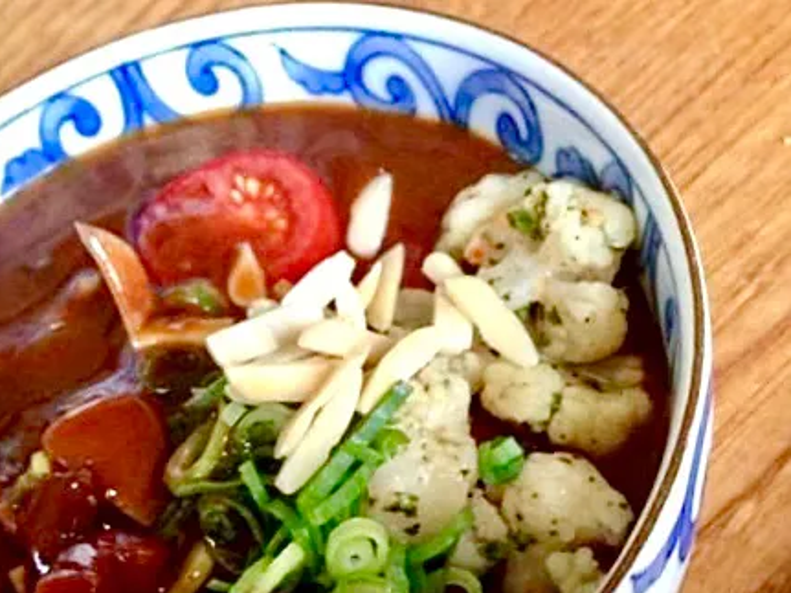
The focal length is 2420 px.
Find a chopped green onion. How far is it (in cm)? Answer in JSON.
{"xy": [353, 441], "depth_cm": 38.5}
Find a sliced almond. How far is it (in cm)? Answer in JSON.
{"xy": [322, 436], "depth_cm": 38.7}
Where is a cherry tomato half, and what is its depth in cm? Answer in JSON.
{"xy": [239, 217], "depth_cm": 44.0}
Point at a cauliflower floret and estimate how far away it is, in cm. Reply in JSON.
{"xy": [428, 458], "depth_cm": 38.9}
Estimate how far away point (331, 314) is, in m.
0.414
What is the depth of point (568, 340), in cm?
40.3
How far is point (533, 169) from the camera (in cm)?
42.6
